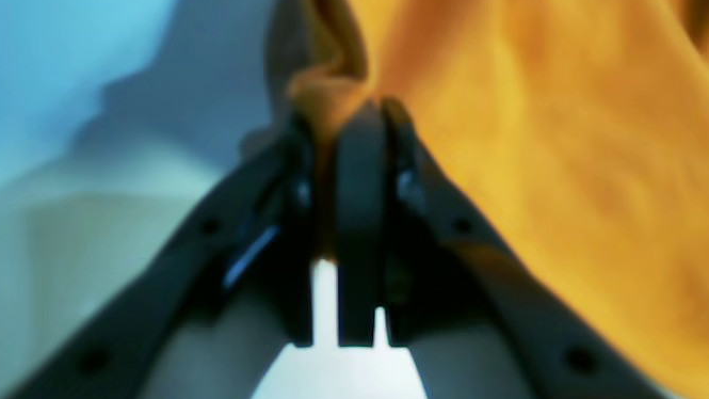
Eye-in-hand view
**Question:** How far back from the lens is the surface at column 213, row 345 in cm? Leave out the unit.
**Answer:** 7.7

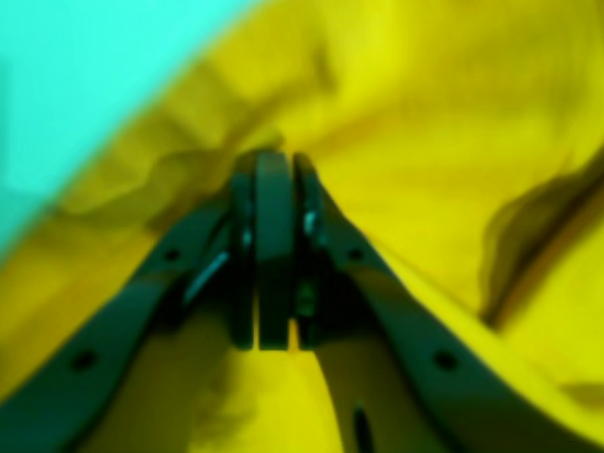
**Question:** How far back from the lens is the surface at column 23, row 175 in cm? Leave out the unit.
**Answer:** 11.1

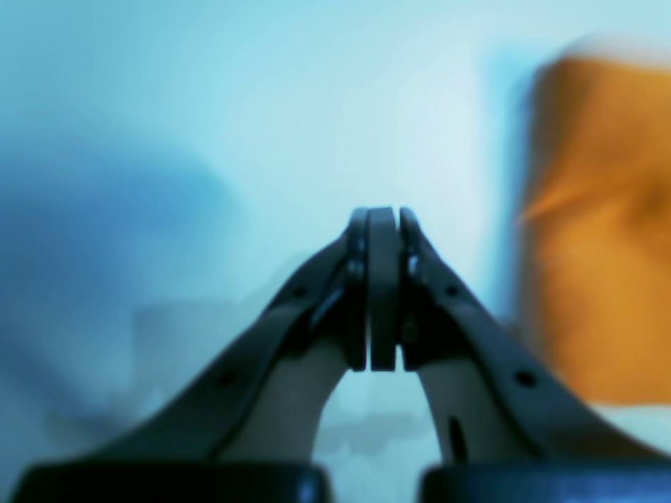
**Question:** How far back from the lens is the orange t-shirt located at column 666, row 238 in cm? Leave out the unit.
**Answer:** 16.7

